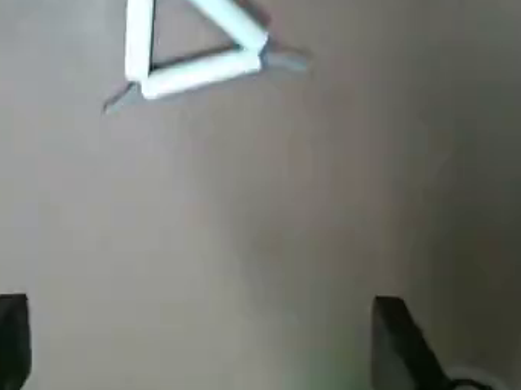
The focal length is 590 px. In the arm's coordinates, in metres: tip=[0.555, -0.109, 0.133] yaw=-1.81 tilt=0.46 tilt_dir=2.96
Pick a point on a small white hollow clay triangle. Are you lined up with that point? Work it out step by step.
Small white hollow clay triangle: at (189, 34)
Going straight down, the gripper lands at: (212, 64)
Gap right in the picture ≈ -0.009 m
Gap up in the picture ≈ 0.012 m
Picture right, in the arm's axes = (cos(yaw), sin(yaw)) = (cos(-1.81), sin(-1.81)) = (-0.237, -0.972)
Picture up, in the arm's axes = (-sin(yaw), cos(yaw)) = (0.972, -0.237)
Move = gap right · picture right + gap up · picture up = -0.009 · (-0.237, -0.972) + 0.012 · (0.972, -0.237) = (0.014, 0.006) m
Target = tip + move = (0.555, -0.109) + (0.014, 0.006) = (0.569, -0.103) m
Length of the move = √(0.014² + 0.006²) = 0.015 m
Lined up (within 0.02 m)? 0.015 < 0.02, so yes
